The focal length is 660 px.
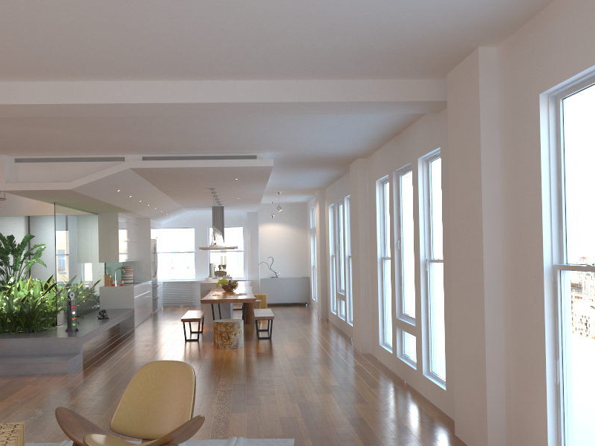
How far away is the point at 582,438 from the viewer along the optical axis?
3.57 m

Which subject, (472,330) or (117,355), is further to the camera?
(117,355)

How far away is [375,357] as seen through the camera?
8.77 meters

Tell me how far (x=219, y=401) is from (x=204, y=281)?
7540 millimetres

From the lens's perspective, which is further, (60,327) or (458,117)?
(60,327)

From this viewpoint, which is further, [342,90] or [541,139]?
[342,90]

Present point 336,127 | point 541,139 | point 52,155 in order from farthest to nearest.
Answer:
point 52,155
point 336,127
point 541,139

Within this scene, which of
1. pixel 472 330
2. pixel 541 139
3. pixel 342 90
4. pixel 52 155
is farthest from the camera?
pixel 52 155

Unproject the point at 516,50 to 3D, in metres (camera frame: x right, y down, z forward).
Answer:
(1.37, -1.08, 4.20)

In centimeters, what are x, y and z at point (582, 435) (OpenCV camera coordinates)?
(154, 115, 357)

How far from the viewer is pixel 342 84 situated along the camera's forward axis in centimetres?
527

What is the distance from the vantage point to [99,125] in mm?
6396

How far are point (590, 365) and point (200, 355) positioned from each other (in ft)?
21.4

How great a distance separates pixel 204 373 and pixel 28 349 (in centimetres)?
251

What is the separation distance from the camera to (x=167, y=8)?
364 centimetres

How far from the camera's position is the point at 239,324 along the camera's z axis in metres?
9.85

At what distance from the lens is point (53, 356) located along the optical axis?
8327 millimetres

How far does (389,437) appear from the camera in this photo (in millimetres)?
5033

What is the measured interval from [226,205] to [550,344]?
12070 millimetres

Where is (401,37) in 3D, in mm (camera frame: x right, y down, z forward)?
(661, -1181, 4255)

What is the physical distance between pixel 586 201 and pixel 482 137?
105cm

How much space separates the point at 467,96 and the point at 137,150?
14.8 feet

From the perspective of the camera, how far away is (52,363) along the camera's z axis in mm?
7936
